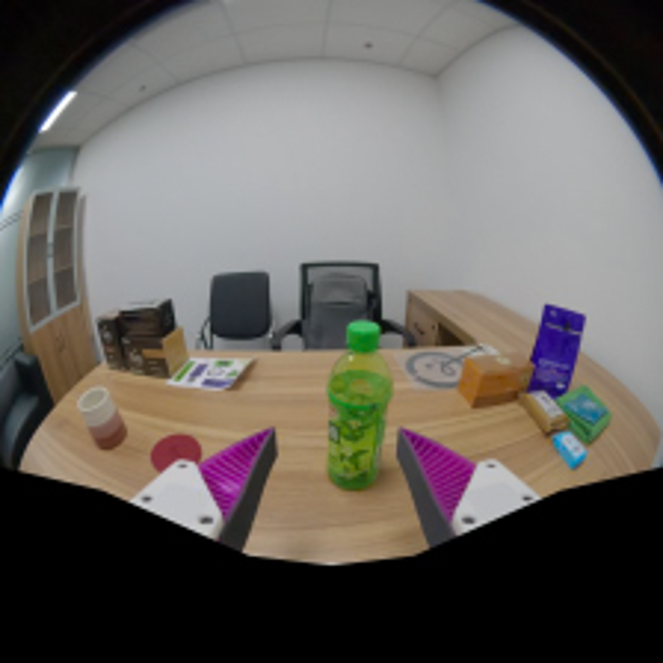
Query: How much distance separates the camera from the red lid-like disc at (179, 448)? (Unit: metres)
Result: Around 0.302 metres.
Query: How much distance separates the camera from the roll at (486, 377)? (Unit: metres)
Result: Around 0.380 metres.
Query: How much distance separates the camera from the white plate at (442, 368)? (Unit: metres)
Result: Around 0.541 metres.
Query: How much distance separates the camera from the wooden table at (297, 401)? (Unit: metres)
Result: Around 0.444 metres.
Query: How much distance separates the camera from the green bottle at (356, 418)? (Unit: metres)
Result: Around 0.222 metres.
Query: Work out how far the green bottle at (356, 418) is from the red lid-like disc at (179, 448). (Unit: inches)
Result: Around 11.0 inches.
